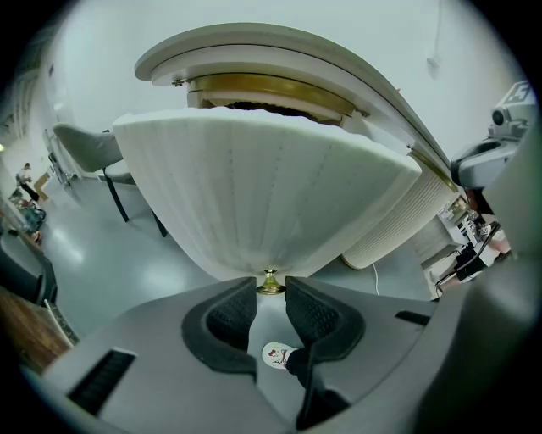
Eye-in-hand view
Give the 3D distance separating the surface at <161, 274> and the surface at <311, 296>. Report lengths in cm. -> 87.7
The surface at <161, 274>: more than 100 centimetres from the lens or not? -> No
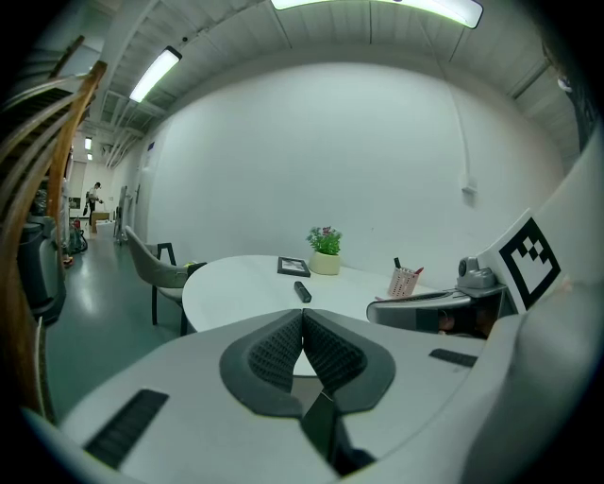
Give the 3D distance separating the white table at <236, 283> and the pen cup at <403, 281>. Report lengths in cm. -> 53.1
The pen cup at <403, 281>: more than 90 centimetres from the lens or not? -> No
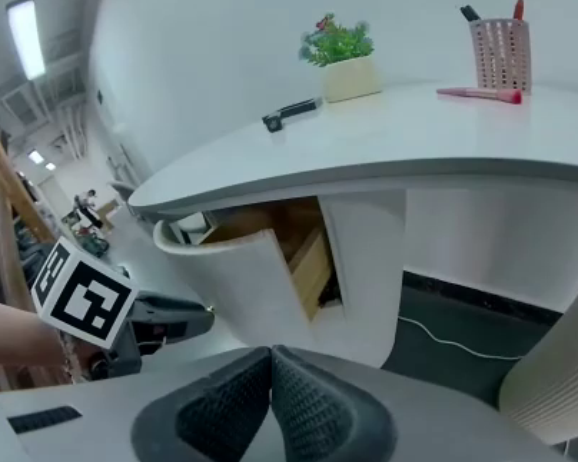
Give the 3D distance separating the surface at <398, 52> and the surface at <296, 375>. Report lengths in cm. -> 71.0
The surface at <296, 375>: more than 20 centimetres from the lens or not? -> No
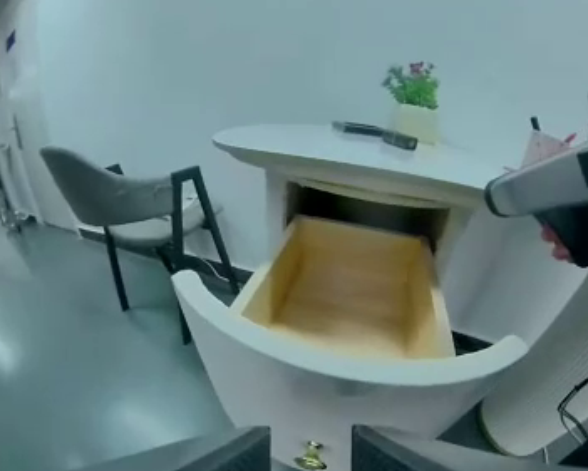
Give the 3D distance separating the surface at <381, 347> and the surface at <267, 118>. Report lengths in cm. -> 88.4
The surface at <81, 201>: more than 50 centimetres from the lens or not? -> Yes
